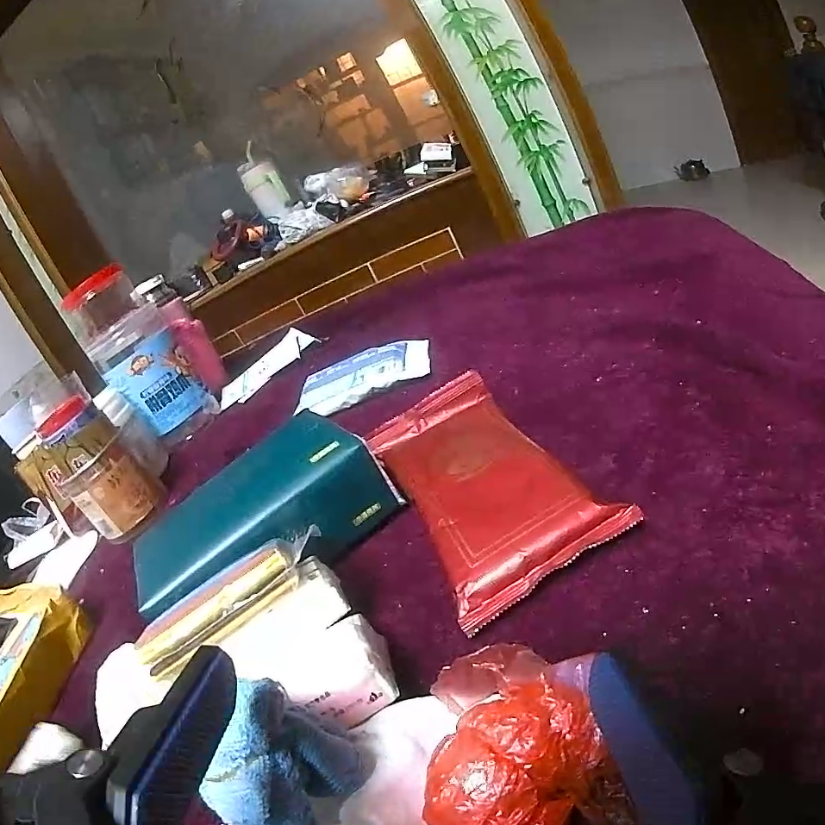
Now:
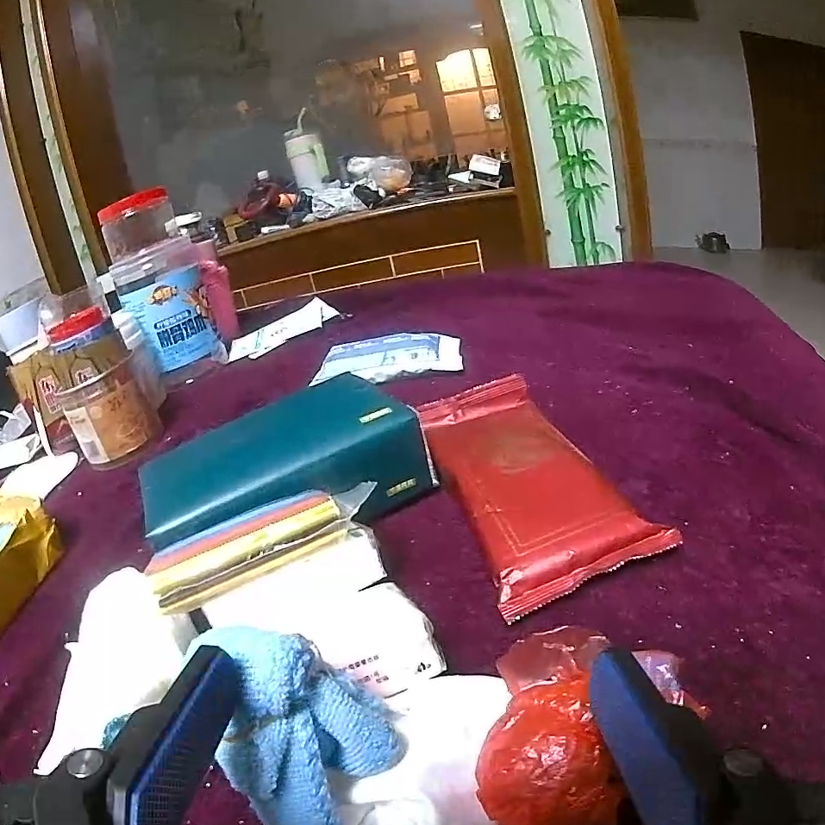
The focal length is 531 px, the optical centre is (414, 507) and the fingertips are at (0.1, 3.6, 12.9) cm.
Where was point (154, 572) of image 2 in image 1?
[143, 645]
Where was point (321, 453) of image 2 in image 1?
[277, 503]
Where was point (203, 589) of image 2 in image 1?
[184, 653]
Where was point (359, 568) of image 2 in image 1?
[320, 608]
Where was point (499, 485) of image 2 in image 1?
[452, 495]
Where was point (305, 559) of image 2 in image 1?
[267, 609]
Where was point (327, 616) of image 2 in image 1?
[291, 659]
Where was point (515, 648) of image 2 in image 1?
[447, 671]
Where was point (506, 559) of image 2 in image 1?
[460, 573]
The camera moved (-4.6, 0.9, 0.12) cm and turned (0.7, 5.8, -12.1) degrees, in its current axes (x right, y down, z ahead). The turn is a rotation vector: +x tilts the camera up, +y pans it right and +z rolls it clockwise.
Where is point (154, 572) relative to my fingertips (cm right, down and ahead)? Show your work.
Match in image 1: (143, 645)
Lens distortion: too large to triangulate
Depth by eye ≈ 18.5 cm
Right of the camera ≈ -9.9 cm
Down from the camera ≈ 2.5 cm
From the fingertips = (right, down, depth) - fingertips = (-9.9, 2.5, 18.5) - (0.1, 3.6, 12.9) = (-10.0, -1.1, 5.6) cm
If I closed now, would that point be between the fingertips? no
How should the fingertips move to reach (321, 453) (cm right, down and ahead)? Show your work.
Match in image 1: (277, 503)
Lens distortion: small
Corrected for the turn = (277, 503) rotated by (-0.7, -5.8, 12.1) degrees = (222, 474)
Shift in x = 222 - 321 = -99 px
Pixels from centre = 222 - 414 = -192 px
Depth = (focal length × move right - pixels from centre × move ahead) / shift = (531 × (-4.6) - (-192) × 0.12) / (-99) = (-2442.6 - (-23.04)) / (-99) = -2419.56 / (-99) = 24.4 cm
Right of the camera = (x - centre x) × depth / focal length = (321 - 414) × 24.4 / 531 = -4.3 cm
Down from the camera = (y - centre y) × depth / focal length = (453 - 507) × 24.4 / 531 = -2.5 cm
From the fingertips = (right, down, depth) - fingertips = (-4.3, -2.5, 24.4) - (0.1, 3.6, 12.9) = (-4.4, -6.1, 11.5) cm
If I closed now, would that point be between the fingertips? no
